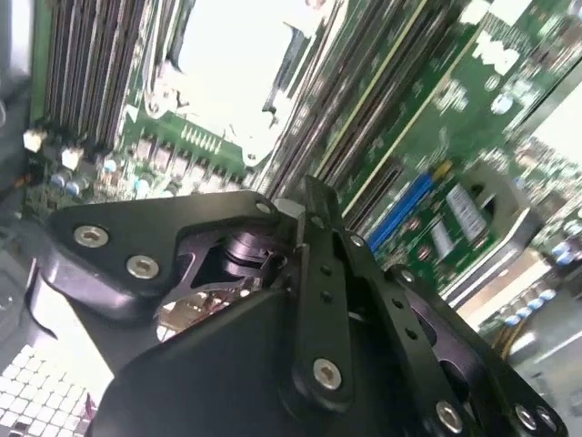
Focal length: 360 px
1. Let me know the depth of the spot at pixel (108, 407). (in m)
0.052 metres.
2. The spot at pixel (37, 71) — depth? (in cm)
18.1 centimetres.
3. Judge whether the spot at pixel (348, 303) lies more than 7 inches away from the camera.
No.
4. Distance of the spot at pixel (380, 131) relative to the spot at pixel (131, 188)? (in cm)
14.7 centimetres.
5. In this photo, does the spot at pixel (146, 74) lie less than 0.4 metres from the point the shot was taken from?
Yes.
